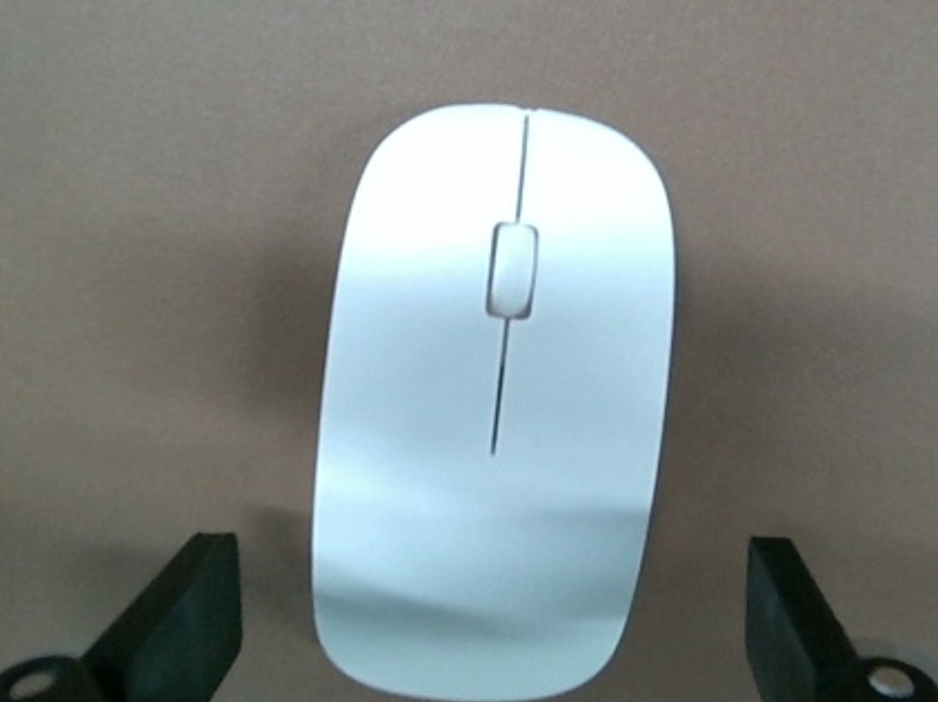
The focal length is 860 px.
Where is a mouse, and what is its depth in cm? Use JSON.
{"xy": [505, 305], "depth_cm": 14.6}
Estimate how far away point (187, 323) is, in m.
0.16
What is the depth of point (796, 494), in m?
0.17
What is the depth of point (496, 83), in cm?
15.9
